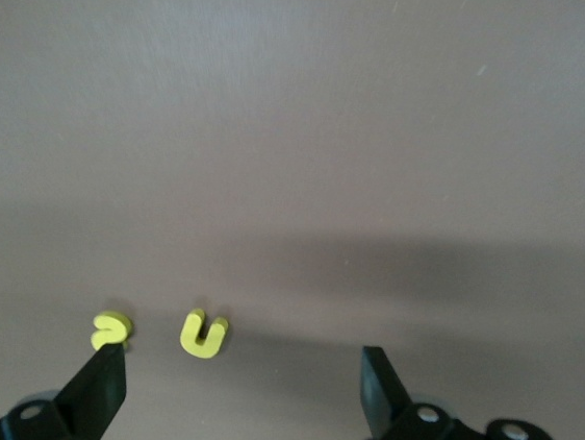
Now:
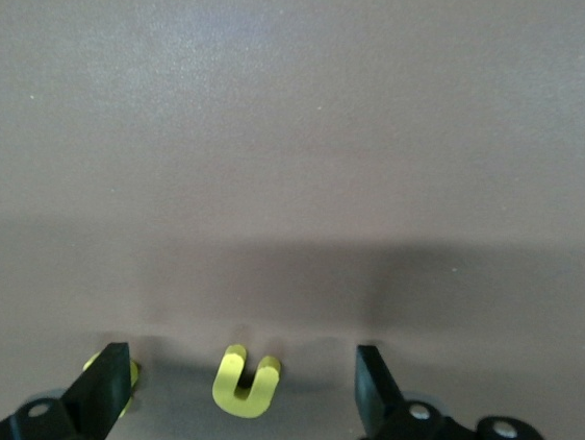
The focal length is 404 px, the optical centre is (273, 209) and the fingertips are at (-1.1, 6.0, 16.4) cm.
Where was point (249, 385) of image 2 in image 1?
[206, 335]
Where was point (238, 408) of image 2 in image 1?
[198, 351]
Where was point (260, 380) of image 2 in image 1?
[212, 332]
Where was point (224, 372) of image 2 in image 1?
[188, 327]
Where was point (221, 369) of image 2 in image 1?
[186, 325]
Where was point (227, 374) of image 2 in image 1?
[191, 328]
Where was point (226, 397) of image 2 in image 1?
[189, 343]
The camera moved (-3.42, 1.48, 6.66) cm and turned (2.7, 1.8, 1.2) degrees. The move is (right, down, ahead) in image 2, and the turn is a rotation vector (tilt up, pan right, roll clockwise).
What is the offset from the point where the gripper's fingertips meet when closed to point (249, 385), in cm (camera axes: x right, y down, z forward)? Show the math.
Same point in image 1: (206, 335)
Lens distortion: small
Corrected for the turn = (206, 335) rotated by (-2.7, -1.8, -1.2) degrees = (195, 359)
Parallax in x = 195 − 249 = -54 px
Pixels from centre = 195 − 273 = -78 px
Depth = (focal length × move right − pixels from centre × move ahead) / parallax = (404 × (-3.42) − (-78) × 6.66) / (-54) = (-1381.68 − (-519.48)) / (-54) = -862.2 / (-54) = 16.0 cm
Right of the camera = (x − centre x) × depth / focal length = (249 − 273) × 16.0 / 404 = -1.0 cm
Down from the camera = (y − centre y) × depth / focal length = (385 − 209) × 16.0 / 404 = 7.0 cm
From the fingertips = (right, down, depth) − fingertips = (-1.0, 7.0, 16.0) − (-1.1, 6.0, 16.4) = (0.1, 1.0, -0.4) cm
Would closing now pinch that exact spot? yes
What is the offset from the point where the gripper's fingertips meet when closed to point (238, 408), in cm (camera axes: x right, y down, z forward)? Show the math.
Same point in image 1: (198, 351)
Lens distortion: small
Corrected for the turn = (198, 351) rotated by (-2.7, -1.8, -1.2) degrees = (187, 375)
Parallax in x = 187 − 238 = -51 px
Pixels from centre = 187 − 273 = -86 px
Depth = (focal length × move right − pixels from centre × move ahead) / parallax = (404 × (-3.42) − (-86) × 6.66) / (-51) = (-1381.68 − (-572.76)) / (-51) = -808.92 / (-51) = 15.9 cm
Right of the camera = (x − centre x) × depth / focal length = (238 − 273) × 15.9 / 404 = -1.4 cm
Down from the camera = (y − centre y) × depth / focal length = (408 − 209) × 15.9 / 404 = 7.8 cm
From the fingertips = (right, down, depth) − fingertips = (-1.4, 7.8, 15.9) − (-1.1, 6.0, 16.4) = (-0.3, 1.8, -0.5) cm
Would closing now pinch that exact spot? maybe
